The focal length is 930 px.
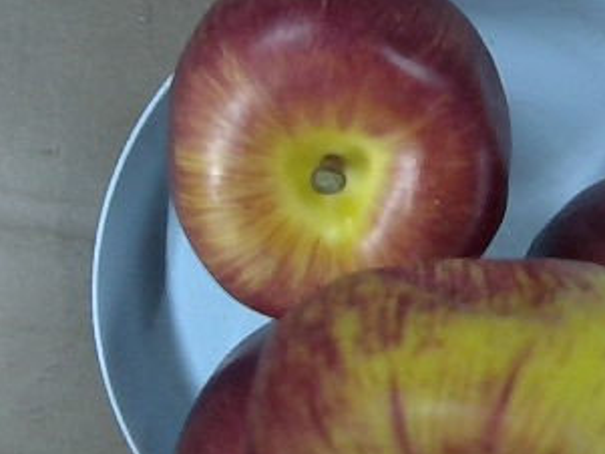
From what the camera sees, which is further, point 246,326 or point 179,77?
point 246,326

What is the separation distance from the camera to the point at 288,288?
0.610 feet

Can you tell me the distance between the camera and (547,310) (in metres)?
0.13

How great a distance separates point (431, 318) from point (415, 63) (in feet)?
0.20

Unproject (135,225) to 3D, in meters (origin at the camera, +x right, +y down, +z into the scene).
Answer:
(-0.043, -0.001, 0.249)

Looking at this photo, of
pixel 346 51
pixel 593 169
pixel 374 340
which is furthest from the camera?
pixel 593 169

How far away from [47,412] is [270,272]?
4.88 inches

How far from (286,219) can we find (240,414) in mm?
50

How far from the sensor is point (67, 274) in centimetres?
26.9

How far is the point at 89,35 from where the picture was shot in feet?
0.82

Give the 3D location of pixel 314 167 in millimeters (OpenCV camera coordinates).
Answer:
(2, -11, 180)

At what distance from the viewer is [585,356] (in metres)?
0.12

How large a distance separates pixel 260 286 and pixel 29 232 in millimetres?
105

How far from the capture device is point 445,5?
0.19m

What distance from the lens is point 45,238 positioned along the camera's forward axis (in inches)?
10.51

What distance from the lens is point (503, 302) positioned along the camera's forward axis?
0.426ft

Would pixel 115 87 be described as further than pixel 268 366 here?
Yes

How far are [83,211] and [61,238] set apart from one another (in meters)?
0.01

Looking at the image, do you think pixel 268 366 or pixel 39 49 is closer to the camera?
pixel 268 366

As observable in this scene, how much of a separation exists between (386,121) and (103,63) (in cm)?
10.7

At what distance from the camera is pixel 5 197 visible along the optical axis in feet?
0.87

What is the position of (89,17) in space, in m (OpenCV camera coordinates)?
(-0.056, -0.056, 0.249)

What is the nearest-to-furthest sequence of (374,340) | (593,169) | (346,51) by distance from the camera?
(374,340) < (346,51) < (593,169)
